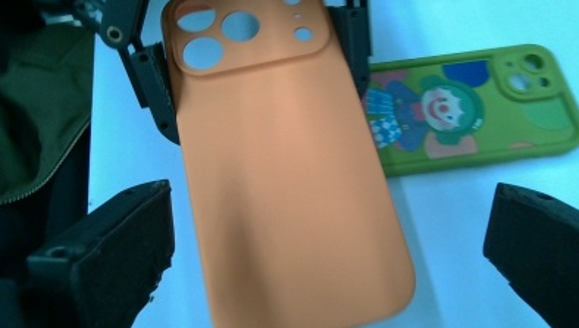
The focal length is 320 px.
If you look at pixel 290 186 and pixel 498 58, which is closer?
pixel 290 186

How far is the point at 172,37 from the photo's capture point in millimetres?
136

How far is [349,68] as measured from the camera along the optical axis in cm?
13.8

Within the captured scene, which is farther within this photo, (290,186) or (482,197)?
(482,197)

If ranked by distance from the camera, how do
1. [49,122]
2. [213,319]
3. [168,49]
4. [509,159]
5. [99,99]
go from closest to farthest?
1. [213,319]
2. [168,49]
3. [509,159]
4. [99,99]
5. [49,122]

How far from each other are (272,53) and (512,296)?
0.570ft

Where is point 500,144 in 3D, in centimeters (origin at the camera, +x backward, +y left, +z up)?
(-18.2, -12.3, 1.1)

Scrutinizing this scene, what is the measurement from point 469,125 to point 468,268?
82mm

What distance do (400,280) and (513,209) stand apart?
5.0cm

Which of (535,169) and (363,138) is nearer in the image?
(363,138)

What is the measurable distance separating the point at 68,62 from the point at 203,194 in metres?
0.22

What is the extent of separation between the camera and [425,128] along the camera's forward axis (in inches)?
7.40

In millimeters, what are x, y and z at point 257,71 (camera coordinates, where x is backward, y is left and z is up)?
(-134, 13, 39)

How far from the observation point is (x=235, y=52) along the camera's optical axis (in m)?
0.14

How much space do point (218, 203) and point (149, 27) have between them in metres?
0.19

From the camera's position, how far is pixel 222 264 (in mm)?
114

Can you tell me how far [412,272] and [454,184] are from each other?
94 millimetres

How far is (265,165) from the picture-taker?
0.405 feet

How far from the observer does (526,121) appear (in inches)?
7.33

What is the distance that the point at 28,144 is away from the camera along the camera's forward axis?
0.25m

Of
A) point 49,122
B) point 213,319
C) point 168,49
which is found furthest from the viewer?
point 49,122

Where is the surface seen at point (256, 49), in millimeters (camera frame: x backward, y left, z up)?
(-136, 14, 49)

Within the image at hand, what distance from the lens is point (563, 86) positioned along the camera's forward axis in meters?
0.19
